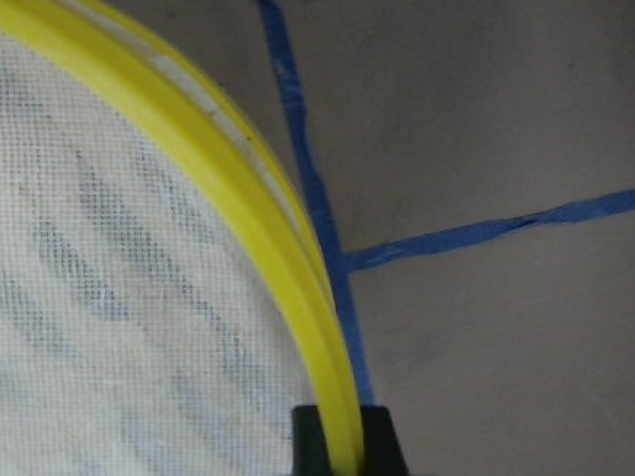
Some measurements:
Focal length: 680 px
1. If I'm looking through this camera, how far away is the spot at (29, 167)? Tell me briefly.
Close to 6.1 inches.
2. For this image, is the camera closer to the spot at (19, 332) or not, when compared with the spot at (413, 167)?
yes
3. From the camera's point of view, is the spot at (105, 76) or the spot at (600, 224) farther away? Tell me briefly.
The spot at (600, 224), I'd say.
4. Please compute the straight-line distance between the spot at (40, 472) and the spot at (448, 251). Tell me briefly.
~7.8 inches
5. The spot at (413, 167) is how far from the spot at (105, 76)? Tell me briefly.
Roughly 8.3 inches in a straight line.
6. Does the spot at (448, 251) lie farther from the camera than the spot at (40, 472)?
yes
